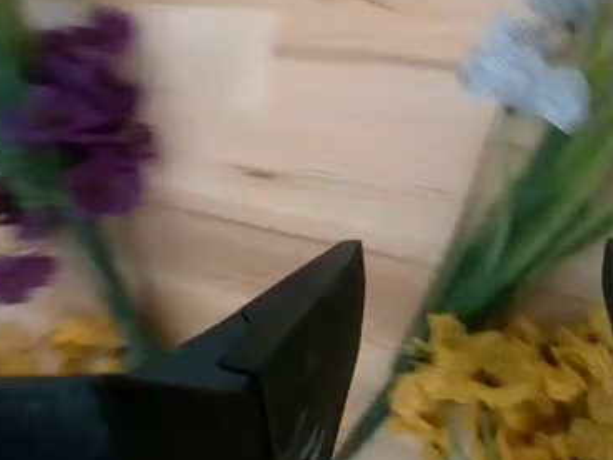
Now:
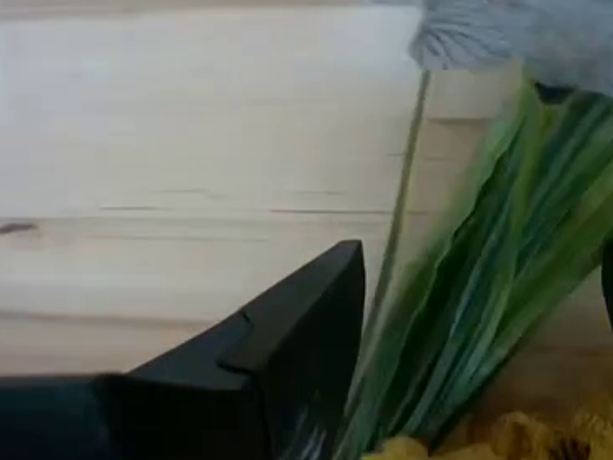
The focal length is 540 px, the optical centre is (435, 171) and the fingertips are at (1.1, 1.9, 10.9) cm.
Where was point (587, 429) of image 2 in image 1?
[563, 337]
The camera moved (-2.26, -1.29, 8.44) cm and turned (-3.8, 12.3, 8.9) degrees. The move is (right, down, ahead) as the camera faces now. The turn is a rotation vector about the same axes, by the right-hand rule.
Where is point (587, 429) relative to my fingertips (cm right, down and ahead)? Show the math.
Same point in image 1: (563, 337)
Lens distortion: small
With the camera's turn undone = (563, 337) rotated by (3.8, -12.3, -8.9) degrees = (464, 282)
Disparity in y = 282 - 429 = -147 px
Pixels from centre = 282 - 171 = 111 px
Depth = (focal length * move down - pixels from centre * move ahead) / disparity = (540 * (-1.29) - 111 * 8.44) / (-147) = (-696.6 - 936.84) / (-147) = -1633.44 / (-147) = 11.1 cm
Right of the camera = (x - centre x) * depth / focal length = (587 - 435) * 11.1 / 540 = 3.1 cm
Down from the camera = (y - centre y) * depth / focal length = (429 - 171) * 11.1 / 540 = 5.3 cm
From the fingertips = (right, down, depth) - fingertips = (3.1, 5.3, 11.1) - (1.1, 1.9, 10.9) = (2.0, 3.4, 0.2) cm
Would the fingertips close on that exact spot? no
